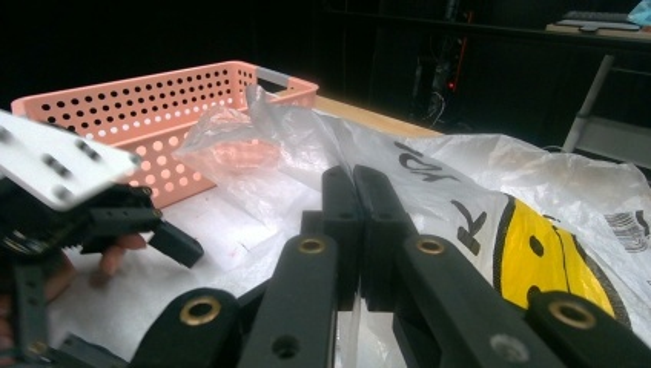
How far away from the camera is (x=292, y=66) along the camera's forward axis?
1320mm

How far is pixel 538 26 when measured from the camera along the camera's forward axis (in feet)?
5.20

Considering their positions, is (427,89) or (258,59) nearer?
(258,59)

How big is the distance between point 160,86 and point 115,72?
0.49 m

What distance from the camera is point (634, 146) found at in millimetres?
1269

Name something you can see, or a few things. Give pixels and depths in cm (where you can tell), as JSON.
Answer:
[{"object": "crumpled clear plastic bag", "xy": [492, 177]}, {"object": "pink perforated basket", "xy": [115, 95], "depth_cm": 45.6}]

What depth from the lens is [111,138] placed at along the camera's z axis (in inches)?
17.99

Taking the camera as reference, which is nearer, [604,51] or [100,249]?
[100,249]

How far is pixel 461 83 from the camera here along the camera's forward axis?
188.0cm

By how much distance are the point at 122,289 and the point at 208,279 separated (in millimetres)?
65

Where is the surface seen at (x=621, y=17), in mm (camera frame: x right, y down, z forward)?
(915, -515, 1029)

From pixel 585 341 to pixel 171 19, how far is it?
1.08 meters

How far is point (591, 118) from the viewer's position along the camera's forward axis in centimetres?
134.0

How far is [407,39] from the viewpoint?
1.60 metres

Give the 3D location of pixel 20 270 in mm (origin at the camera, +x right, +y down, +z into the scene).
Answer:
(-156, 45, 170)

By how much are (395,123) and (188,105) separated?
0.33m

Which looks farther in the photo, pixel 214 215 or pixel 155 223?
pixel 214 215

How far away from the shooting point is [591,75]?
1317 millimetres
